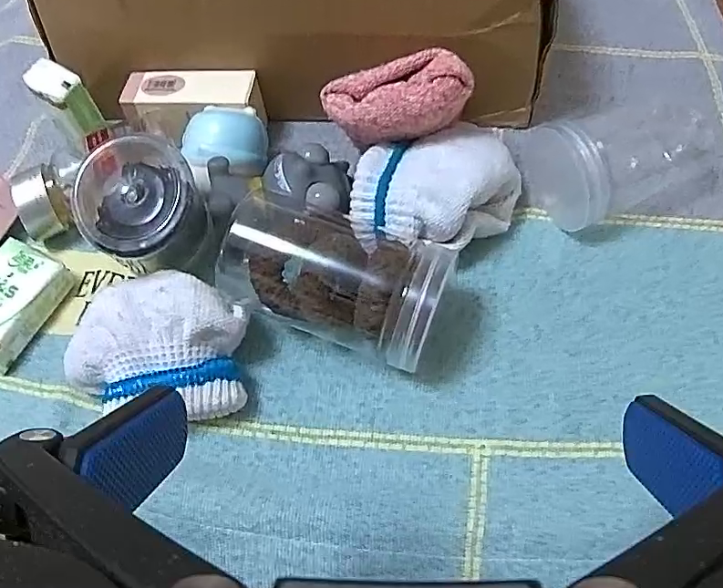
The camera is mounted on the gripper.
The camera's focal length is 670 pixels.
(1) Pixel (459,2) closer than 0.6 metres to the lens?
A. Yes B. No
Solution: A.
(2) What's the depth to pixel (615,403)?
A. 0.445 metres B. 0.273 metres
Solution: B.
